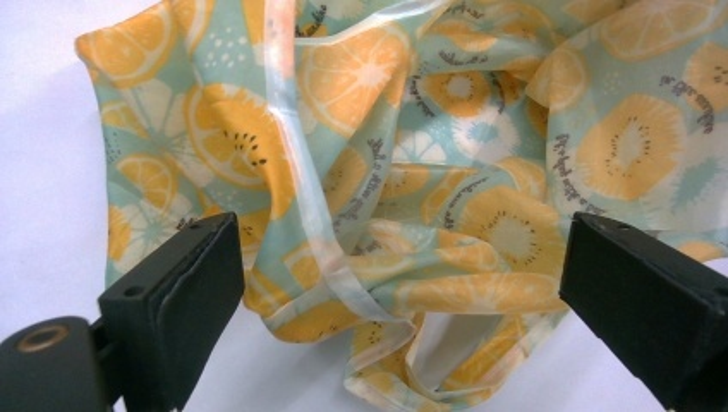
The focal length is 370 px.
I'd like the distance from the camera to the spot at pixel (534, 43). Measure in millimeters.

About 201 mm

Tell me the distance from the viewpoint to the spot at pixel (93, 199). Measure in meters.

About 0.185 m

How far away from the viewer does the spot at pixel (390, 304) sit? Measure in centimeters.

About 10.1 cm

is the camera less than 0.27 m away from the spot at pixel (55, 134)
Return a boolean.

True

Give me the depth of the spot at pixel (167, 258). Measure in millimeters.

About 71 mm

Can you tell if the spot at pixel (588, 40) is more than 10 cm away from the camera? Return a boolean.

True

